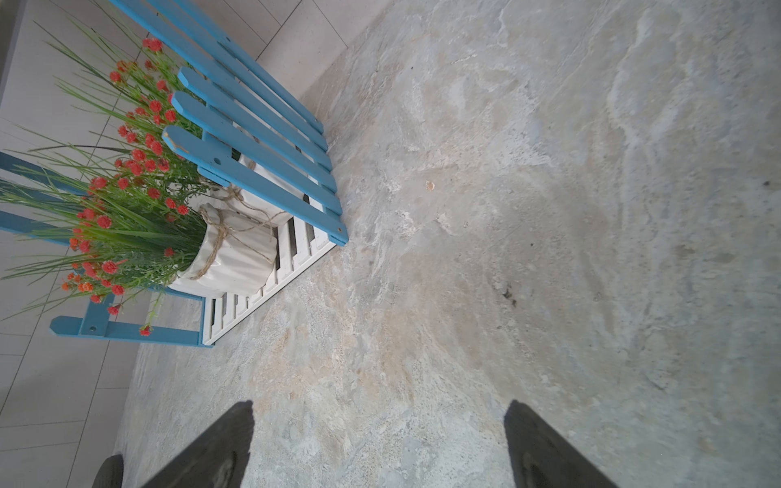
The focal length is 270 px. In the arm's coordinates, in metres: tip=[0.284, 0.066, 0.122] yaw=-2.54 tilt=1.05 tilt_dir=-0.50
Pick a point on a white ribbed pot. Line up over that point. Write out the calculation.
White ribbed pot: at (232, 266)
Going straight down, the gripper lands at: (488, 402)
Offset right in the picture ≈ -0.243 m
Offset up in the picture ≈ 0.122 m
Picture right, in the arm's axes = (cos(yaw), sin(yaw)) = (cos(-2.54), sin(-2.54)) = (-0.824, -0.566)
Picture up, in the arm's axes = (-sin(yaw), cos(yaw)) = (0.566, -0.824)
Move = offset right × picture right + offset up × picture up = -0.243 × (-0.824, -0.566) + 0.122 × (0.566, -0.824) = (0.269, 0.037) m
Goal = tip + move = (0.284, 0.066) + (0.269, 0.037) = (0.553, 0.103) m
Distance to move = √(0.269² + 0.037²) = 0.272 m
Lined up to begin with (within 0.02 m)? 0.272 ≥ 0.02, so no
